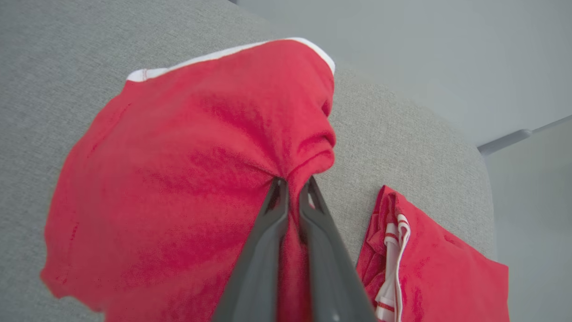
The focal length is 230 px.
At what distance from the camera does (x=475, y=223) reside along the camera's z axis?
29.3cm

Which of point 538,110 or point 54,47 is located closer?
point 54,47

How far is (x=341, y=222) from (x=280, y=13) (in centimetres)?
56.9

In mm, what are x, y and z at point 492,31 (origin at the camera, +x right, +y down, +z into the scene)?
(447, -279, 476)

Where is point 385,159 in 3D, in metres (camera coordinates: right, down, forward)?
(0.116, -0.001, 0.267)

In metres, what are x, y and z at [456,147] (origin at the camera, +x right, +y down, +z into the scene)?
(0.254, -0.020, 0.339)

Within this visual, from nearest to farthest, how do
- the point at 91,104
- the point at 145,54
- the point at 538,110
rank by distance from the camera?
the point at 91,104, the point at 145,54, the point at 538,110

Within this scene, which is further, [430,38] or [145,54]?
[430,38]

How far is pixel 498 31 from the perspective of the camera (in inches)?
18.53

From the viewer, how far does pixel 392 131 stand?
0.292 m

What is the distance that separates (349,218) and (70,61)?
285mm

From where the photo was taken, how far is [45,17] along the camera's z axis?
0.629 feet

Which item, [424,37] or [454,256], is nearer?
[454,256]

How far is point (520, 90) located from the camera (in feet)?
1.875

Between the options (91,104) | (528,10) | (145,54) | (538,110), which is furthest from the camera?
(538,110)

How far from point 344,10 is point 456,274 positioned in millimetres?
559

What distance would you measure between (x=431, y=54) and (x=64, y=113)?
700mm

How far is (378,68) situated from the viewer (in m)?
0.637

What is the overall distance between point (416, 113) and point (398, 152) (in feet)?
0.322

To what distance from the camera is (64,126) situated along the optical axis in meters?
0.168

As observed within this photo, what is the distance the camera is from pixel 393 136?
28.8 centimetres

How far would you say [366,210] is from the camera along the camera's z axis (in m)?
0.233

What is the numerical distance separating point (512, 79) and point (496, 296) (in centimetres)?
58.1
